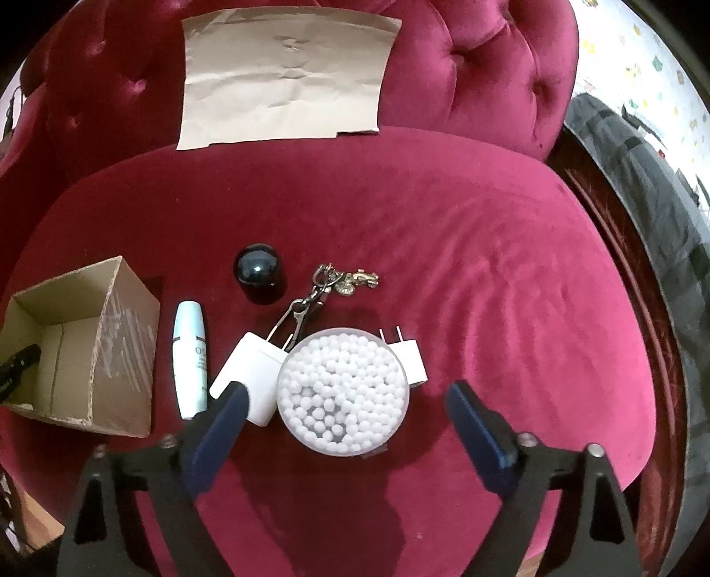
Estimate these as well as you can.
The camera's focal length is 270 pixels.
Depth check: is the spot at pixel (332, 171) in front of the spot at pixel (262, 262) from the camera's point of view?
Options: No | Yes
No

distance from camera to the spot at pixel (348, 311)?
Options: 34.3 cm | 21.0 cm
21.0 cm

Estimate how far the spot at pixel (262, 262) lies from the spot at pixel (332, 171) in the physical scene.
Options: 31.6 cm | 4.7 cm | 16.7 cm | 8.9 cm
16.7 cm

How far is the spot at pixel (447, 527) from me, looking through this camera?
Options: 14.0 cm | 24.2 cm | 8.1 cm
14.0 cm

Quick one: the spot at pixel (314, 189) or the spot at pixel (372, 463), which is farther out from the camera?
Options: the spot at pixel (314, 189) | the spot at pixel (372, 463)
the spot at pixel (314, 189)

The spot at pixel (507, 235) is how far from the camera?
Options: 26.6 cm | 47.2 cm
26.6 cm

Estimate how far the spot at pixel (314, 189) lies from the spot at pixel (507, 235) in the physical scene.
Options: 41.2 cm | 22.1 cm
22.1 cm

